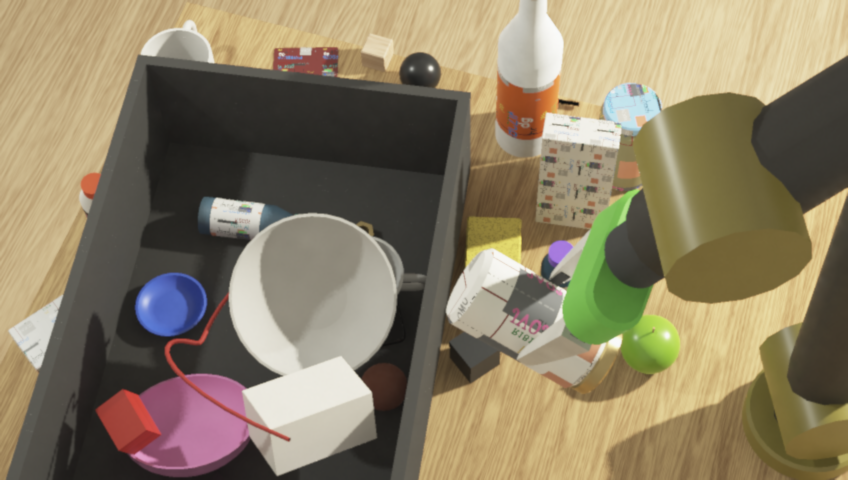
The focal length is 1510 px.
What's the depth of the block at (128, 422) in this frame? Use feet. Just the number.
5.3
For the log: distance between the ball at (420, 70) and the block at (128, 422)? Use feet. Just the number.
2.0
please estimate depth for the point at (166, 384)
Use feet. Just the number.
5.7
Camera distance of the box at (576, 169)? Use feet. Just the number.
5.7
Please determine how far apart the point at (61, 406) and the bowl at (312, 294) are. Use feet. Just the number.
1.0
